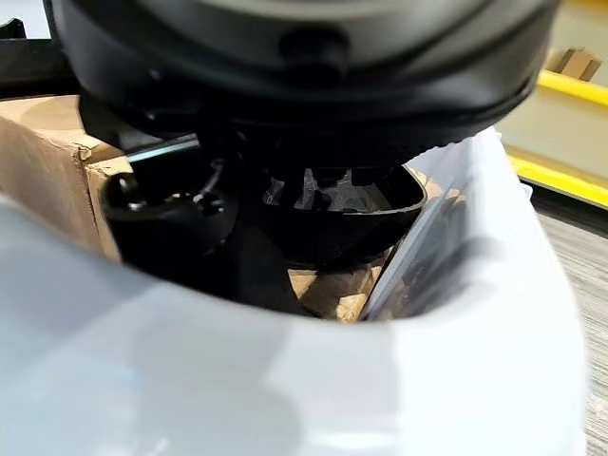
Operator: How far into the scene is the spot at 522,92, counting from the camera? Tell me briefly.
Robot: The estimated depth of the spot at 522,92 from the camera is 0.064 meters.
Operator: Depth estimate for the spot at 87,386, please. Tell me briefly.
Robot: Along the camera's viewing axis, the spot at 87,386 is 0.081 meters out.
Operator: Estimate the camera's range to the spot at 129,394. Tell me briefly.
Robot: The spot at 129,394 lies at roughly 0.082 meters from the camera.
Operator: How far off is the spot at 575,429 from whoever took this picture? Tell me briefly.
Robot: From the lens, the spot at 575,429 is about 0.072 meters away.
